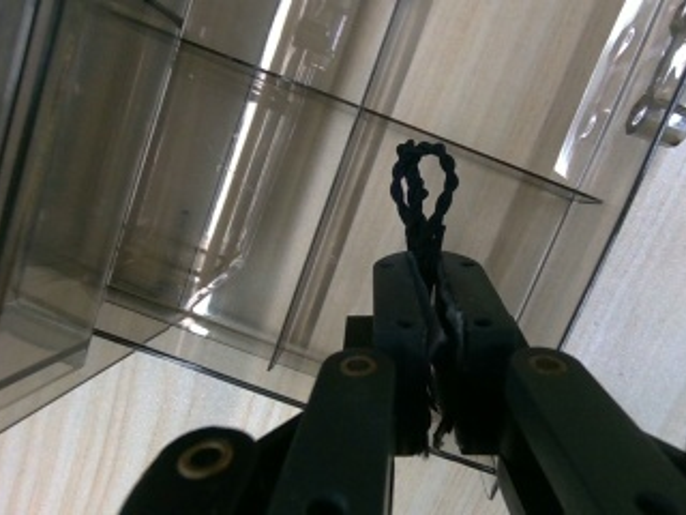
<question>Please give distance of pixel column 618, row 33 from pixel column 239, row 97. Report lengths in cm. Just the number.</question>
<answer>10.7</answer>
<question>Let me know the depth of pixel column 618, row 33. Report lengths in cm. Just the number.</question>
<answer>11.9</answer>
<question>Determine the additional camera distance of pixel column 266, row 69 over pixel column 663, row 123. Report lengths in cm. Just the number.</question>
<answer>3.2</answer>
<question>distance from camera to pixel column 35, row 447 in cm? Just the number.</question>
<answer>16.6</answer>
